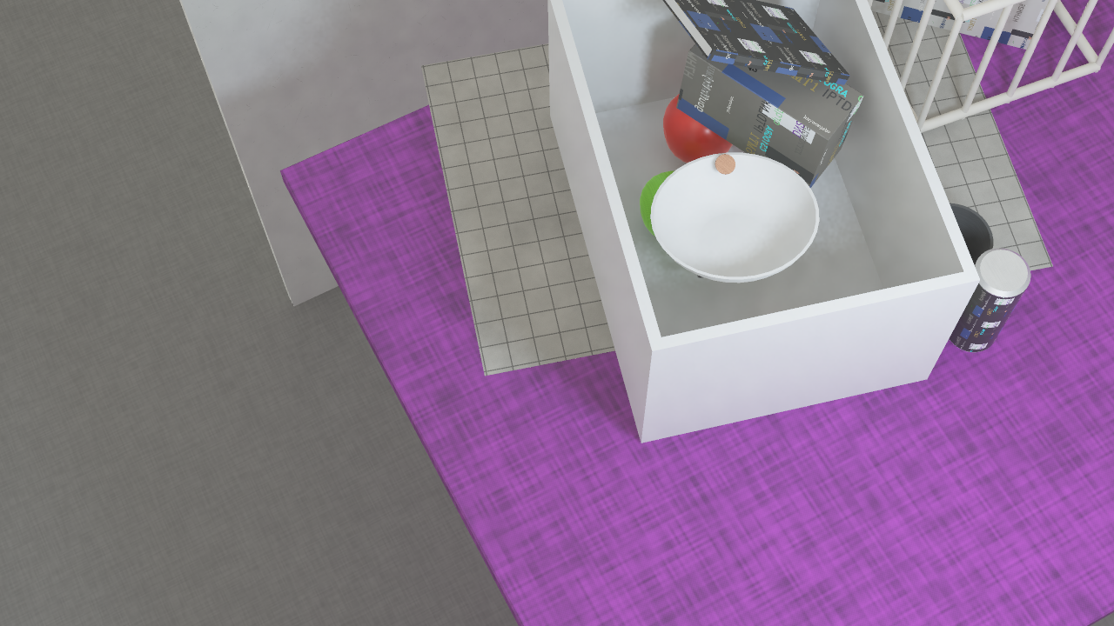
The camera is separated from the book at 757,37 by 1.44 m.
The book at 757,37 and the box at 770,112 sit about 0.08 m from each other.
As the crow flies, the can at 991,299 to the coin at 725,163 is 0.29 m.
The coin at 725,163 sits 1.48 m from the camera.
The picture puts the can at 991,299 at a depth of 1.44 m.
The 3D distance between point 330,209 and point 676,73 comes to 0.40 m.
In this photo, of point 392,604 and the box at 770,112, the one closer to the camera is the box at 770,112.
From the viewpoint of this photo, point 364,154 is 1.66 m away.
